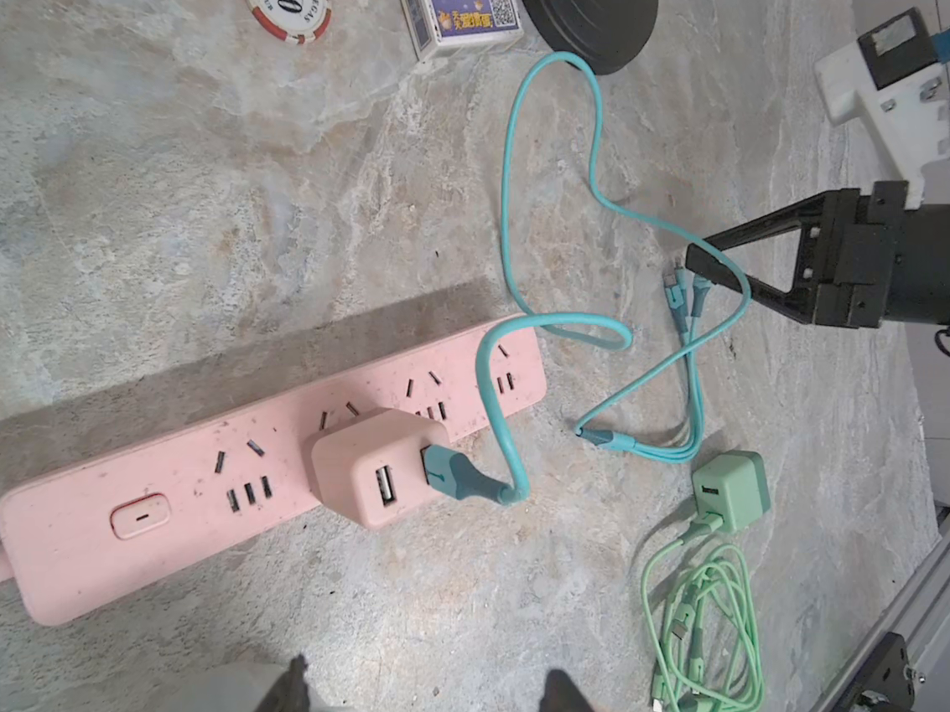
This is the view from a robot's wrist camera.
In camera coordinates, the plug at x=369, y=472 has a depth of 179 millimeters.
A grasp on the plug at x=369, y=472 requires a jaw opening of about 35 millimeters.
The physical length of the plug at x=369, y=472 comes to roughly 49 millimeters.
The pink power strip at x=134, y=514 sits 184 millimeters from the camera.
